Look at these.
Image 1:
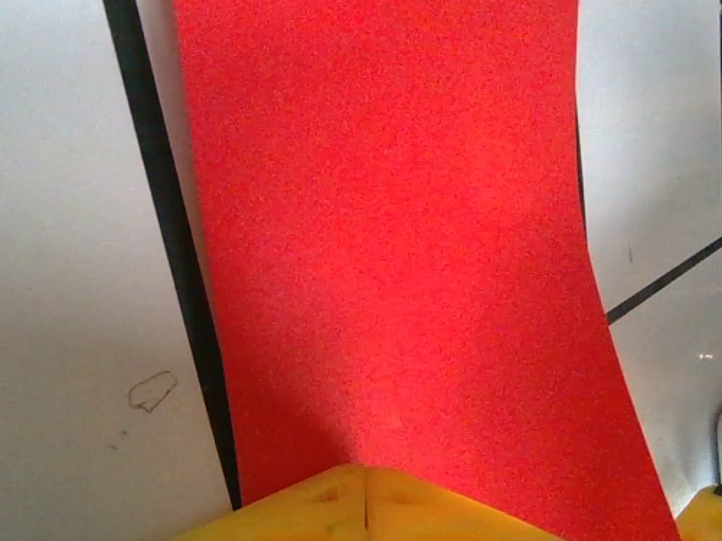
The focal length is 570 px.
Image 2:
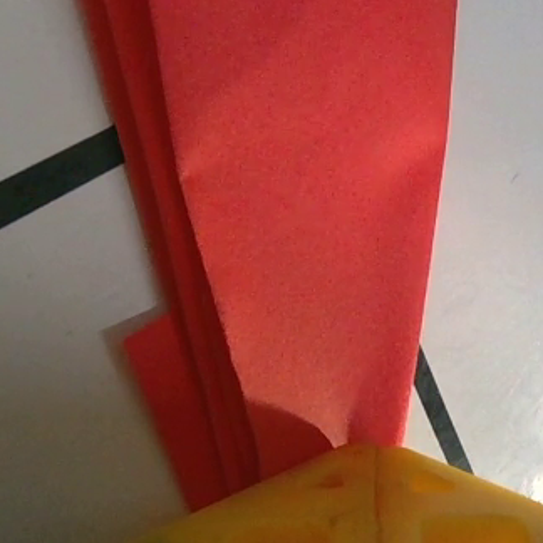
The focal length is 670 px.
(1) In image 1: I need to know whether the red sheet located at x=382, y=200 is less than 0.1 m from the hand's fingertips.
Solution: Yes.
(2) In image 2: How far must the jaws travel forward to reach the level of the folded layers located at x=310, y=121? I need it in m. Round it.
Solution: 0.01 m.
